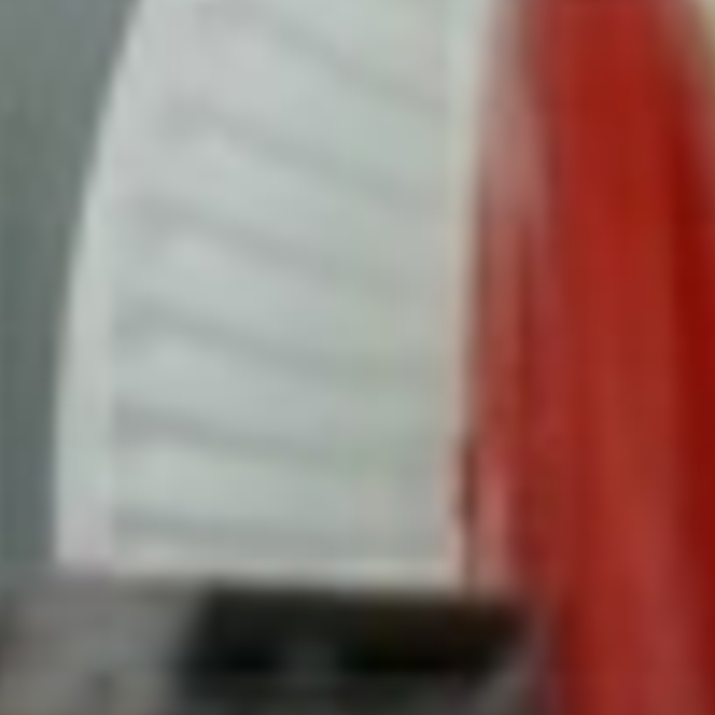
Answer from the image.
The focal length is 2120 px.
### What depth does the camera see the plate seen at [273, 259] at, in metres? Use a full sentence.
The distance between the lens and the plate seen at [273, 259] is 0.175 metres.

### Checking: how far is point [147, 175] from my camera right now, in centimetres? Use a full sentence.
The camera sees point [147, 175] at a depth of 17.8 centimetres.

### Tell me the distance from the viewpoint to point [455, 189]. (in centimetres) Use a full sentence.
Along the camera's viewing axis, point [455, 189] is 16.9 centimetres out.

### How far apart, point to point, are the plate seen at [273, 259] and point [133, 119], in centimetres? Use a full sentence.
The distance separating the plate seen at [273, 259] and point [133, 119] is roughly 1.6 centimetres.

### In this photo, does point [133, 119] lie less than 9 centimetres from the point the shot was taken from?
no

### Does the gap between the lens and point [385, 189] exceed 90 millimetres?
yes

